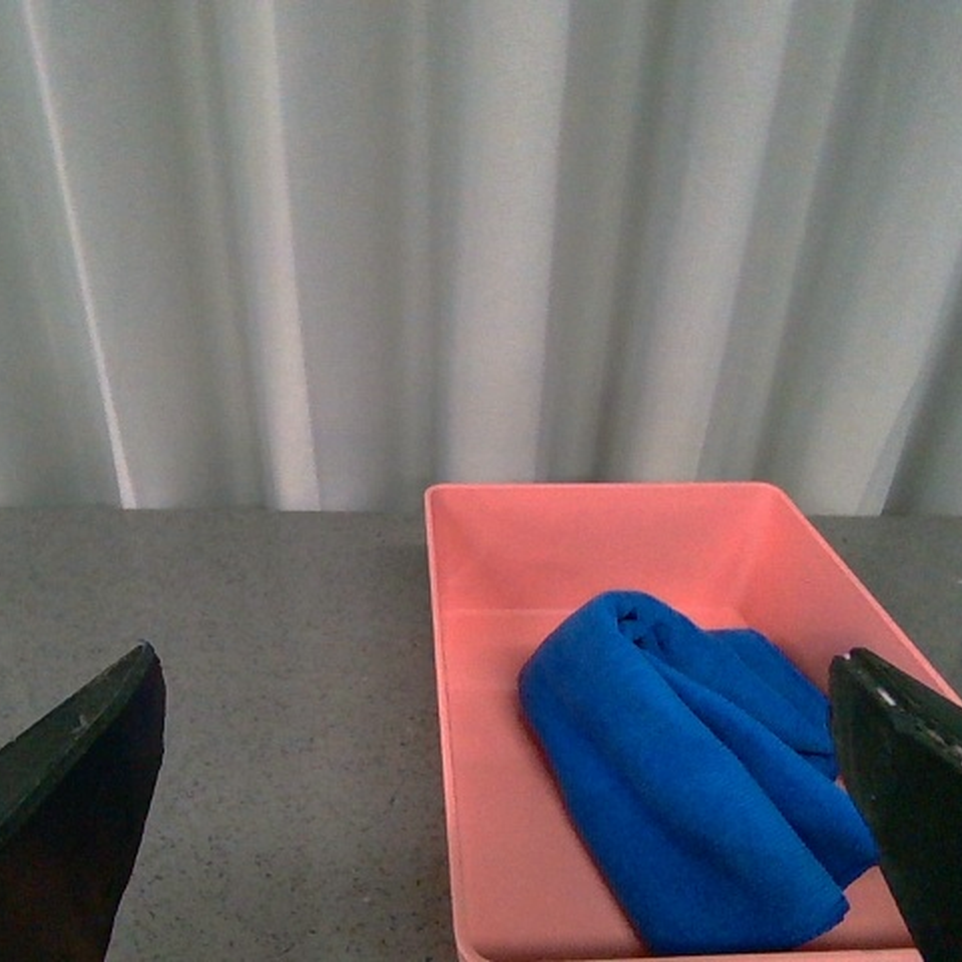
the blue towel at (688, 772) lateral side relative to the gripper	right
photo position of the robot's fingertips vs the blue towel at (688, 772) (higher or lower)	higher
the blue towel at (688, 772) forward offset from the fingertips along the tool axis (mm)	170
